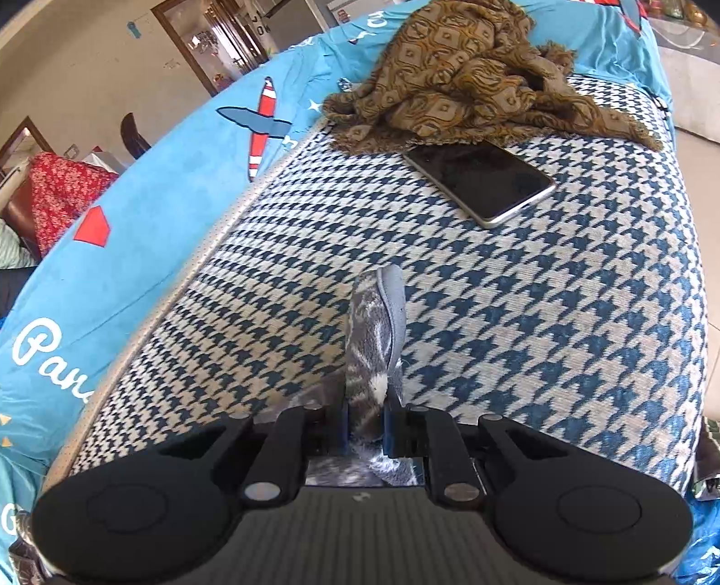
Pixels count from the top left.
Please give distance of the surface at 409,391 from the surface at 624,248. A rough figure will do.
17 centimeters

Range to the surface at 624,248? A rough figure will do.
17 centimeters

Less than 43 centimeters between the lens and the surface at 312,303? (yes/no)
Yes

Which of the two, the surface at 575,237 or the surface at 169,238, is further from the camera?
The surface at 169,238

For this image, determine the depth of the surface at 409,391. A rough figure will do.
19 centimeters

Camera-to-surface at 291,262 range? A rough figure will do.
32 centimeters

